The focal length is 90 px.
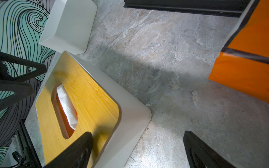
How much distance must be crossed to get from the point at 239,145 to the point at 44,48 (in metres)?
0.810

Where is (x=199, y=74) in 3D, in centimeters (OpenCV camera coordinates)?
(9.8, -1.3, 14.8)

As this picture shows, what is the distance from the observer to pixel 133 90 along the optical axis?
0.199 meters

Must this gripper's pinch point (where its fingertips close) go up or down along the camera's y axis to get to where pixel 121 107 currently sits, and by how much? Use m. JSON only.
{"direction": "up", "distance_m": 0.028}

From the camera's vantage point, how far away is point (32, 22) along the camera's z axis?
0.481 m

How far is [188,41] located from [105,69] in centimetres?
20.1

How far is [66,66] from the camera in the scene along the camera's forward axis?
179mm

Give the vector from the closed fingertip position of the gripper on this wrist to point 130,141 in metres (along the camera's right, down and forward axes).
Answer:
(-0.010, 0.026, 0.039)

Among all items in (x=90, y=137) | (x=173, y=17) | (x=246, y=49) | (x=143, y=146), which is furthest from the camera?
(x=173, y=17)

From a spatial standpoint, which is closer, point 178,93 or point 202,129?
point 202,129

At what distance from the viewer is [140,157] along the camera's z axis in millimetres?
162

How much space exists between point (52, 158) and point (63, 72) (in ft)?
0.417

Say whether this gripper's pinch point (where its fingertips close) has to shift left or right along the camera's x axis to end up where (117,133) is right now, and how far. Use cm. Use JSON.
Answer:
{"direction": "left", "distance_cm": 2.0}

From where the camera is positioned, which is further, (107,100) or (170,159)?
(170,159)

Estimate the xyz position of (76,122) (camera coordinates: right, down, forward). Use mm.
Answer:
(-81, 49, 126)

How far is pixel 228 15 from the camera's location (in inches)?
5.74

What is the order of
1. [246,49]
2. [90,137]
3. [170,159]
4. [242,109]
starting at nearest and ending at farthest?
1. [246,49]
2. [90,137]
3. [242,109]
4. [170,159]

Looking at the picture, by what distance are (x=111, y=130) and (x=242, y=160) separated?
0.501 ft

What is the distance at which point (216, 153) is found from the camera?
0.225ft

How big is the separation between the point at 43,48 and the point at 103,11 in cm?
45.7

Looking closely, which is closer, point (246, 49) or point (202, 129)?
point (246, 49)

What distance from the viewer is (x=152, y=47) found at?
201mm

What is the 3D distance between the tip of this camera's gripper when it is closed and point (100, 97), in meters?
0.056

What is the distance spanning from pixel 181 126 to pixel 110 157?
10.6cm

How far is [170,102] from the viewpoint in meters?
0.159

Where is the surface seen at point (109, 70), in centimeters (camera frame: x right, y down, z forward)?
(-7.1, -3.1, 24.7)

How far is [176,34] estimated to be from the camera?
0.595 feet
